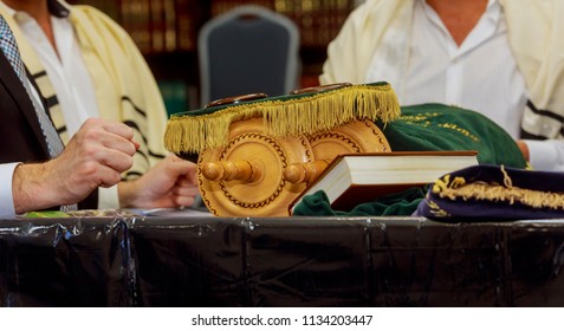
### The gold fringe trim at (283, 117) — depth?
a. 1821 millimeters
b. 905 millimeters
a

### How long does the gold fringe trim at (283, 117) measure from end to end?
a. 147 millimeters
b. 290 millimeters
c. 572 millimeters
b

